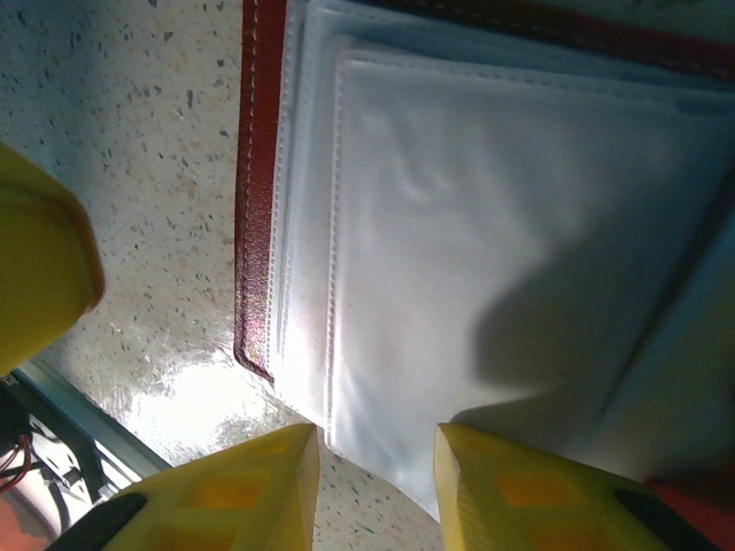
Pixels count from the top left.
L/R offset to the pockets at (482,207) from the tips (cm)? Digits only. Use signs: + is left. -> -1.7
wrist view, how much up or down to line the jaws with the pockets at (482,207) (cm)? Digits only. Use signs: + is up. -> 5.0
